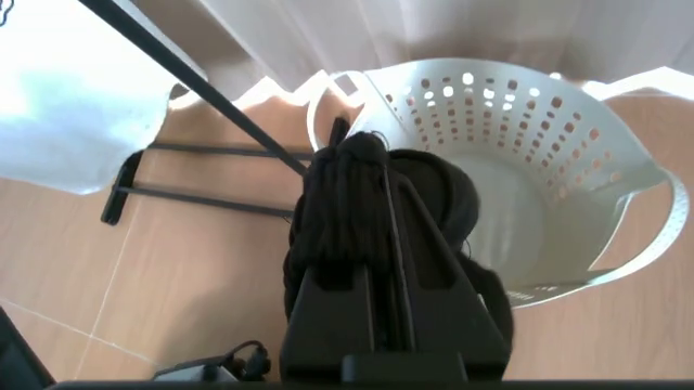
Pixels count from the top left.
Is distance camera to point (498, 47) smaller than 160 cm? yes
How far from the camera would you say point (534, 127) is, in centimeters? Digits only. 62.5
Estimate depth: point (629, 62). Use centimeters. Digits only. 66.5
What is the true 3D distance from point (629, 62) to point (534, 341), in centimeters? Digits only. 56.8
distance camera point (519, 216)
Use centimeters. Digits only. 74.5
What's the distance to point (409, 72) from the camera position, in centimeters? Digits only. 58.9
